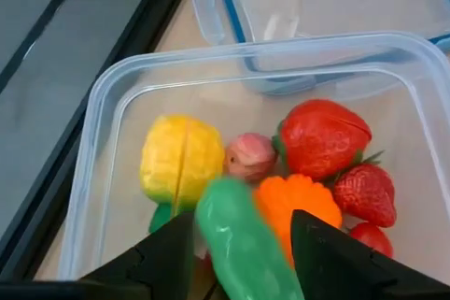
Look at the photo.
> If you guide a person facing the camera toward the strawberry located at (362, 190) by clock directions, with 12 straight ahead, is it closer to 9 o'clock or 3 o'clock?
9 o'clock.
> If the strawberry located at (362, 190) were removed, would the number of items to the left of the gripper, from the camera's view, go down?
No.
